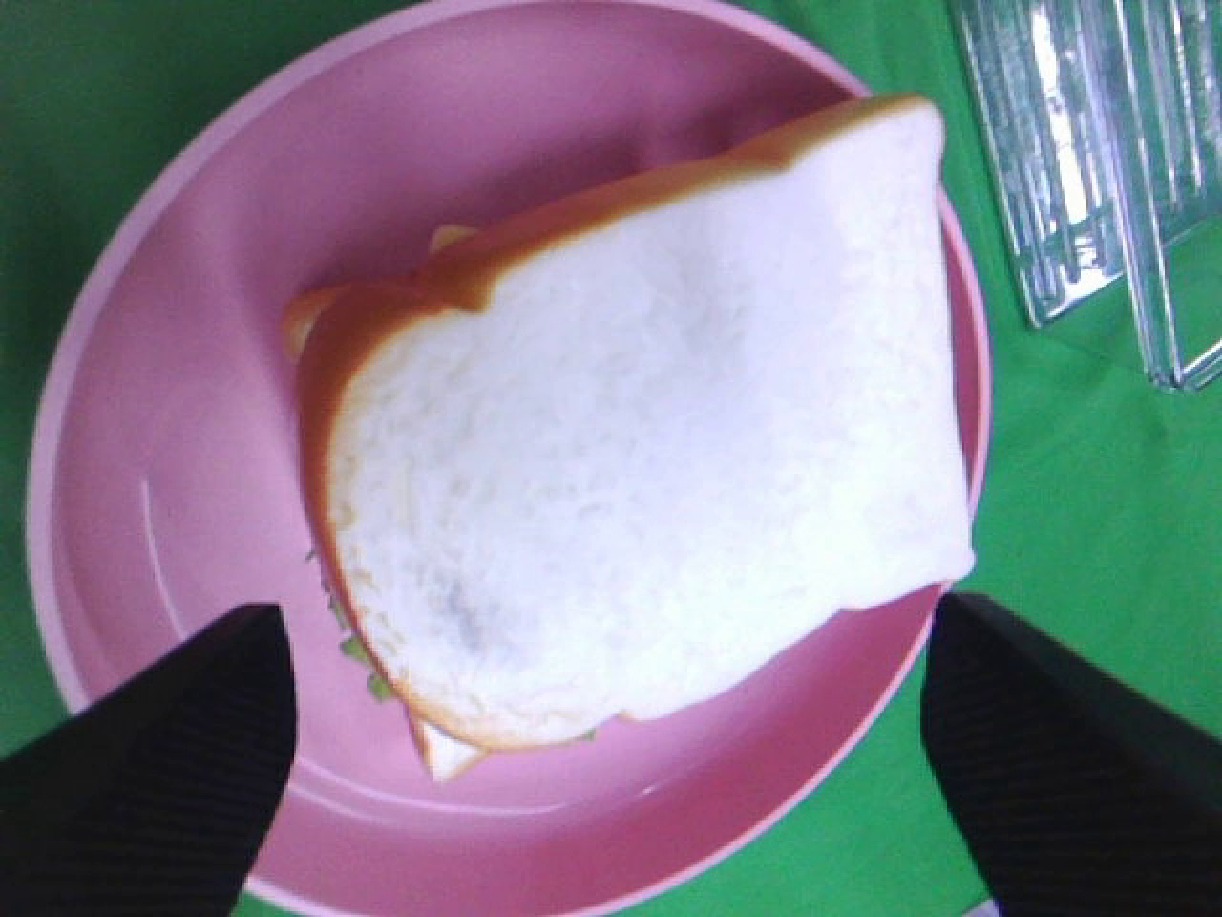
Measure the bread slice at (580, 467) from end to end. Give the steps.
Physical size: about 12.4 cm
Edges: (323, 554), (949, 343)
Size in pixels = sqrt((949 - 323)^2 + (554 - 343)^2) = 661 px
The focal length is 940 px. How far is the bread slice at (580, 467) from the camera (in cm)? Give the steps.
Distance from the camera = focal length * physical size / size in pixels = 940 * 12.4 / 661 = 17.6 cm
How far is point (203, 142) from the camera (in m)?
0.15
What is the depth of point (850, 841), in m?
0.30
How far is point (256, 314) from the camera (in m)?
0.18
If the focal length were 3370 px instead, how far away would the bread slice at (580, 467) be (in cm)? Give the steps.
Distance from the camera = focal length * physical size / size in pixels = 3370 * 12.4 / 661 = 63.2 cm
